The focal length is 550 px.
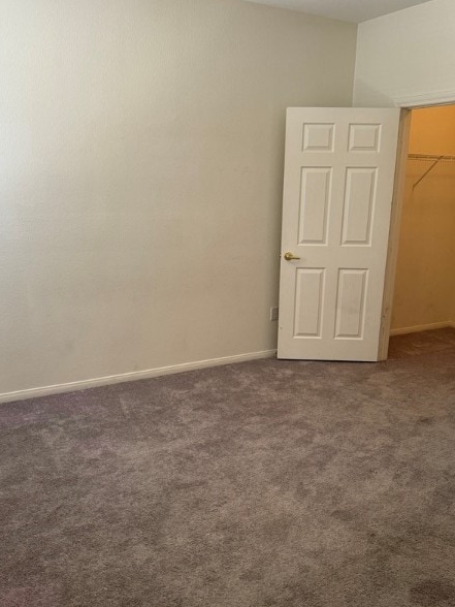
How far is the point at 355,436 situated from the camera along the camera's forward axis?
3.13 m

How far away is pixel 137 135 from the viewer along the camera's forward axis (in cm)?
368

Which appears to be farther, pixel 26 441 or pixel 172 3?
pixel 172 3

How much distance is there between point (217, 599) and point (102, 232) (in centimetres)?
248

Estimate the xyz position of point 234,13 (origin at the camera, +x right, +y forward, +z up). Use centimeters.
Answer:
(5, 387, 197)

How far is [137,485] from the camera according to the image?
2595 millimetres

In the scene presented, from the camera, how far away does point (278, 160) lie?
4.25 m

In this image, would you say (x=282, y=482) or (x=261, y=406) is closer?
(x=282, y=482)

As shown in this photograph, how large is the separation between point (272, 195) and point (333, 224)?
52 centimetres

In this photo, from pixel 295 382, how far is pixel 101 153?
2046 mm

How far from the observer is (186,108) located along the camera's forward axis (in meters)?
3.82

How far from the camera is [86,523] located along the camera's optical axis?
230 centimetres

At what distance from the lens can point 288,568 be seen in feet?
6.67

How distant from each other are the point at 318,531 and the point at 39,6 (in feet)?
10.4

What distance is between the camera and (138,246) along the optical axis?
12.5 feet

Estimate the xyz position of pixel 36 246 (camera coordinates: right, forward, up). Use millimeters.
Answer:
(-1192, 3478, 354)

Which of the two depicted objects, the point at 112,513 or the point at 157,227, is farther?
the point at 157,227

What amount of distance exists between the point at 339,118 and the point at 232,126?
31.0 inches

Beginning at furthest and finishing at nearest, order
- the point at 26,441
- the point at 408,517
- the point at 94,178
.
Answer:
the point at 94,178
the point at 26,441
the point at 408,517

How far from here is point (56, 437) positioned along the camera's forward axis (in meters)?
3.09

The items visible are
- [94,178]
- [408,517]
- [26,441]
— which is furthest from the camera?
[94,178]

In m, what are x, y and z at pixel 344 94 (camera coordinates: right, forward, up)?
(0.93, 4.46, 1.66)

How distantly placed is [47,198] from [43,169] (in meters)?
0.17
